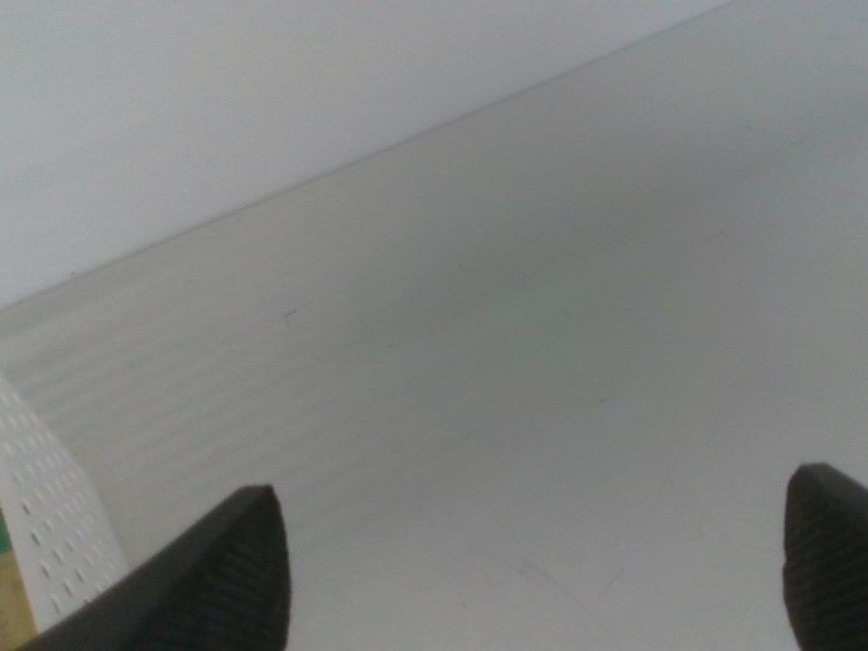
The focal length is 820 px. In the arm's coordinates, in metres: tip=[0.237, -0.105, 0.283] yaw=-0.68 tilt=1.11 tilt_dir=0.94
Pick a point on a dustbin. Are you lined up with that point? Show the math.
Dustbin: pixel (28, 474)
Going straight down, the gripper lands: below the image
Error right in the image ≈ -0.215 m
Error up in the image ≈ 0.123 m
Image right, in the arm's axes = (cos(yaw), sin(yaw)) = (cos(-0.68), sin(-0.68)) = (0.778, -0.629)
Image up, in the arm's axes = (-sin(yaw), cos(yaw)) = (0.629, 0.778)
Move = error right * image right + error up * image up = -0.215 * (0.778, -0.629) + 0.123 * (0.629, 0.778) = (-0.090, 0.231) m
Goal = tip + move = (0.237, -0.105) + (-0.090, 0.231) = (0.147, 0.126) m
Distance to move = sqrt((-0.090)^2 + 0.231^2) = 0.248 m
Lined up (within 0.02 m)? 0.248 >= 0.02, so no
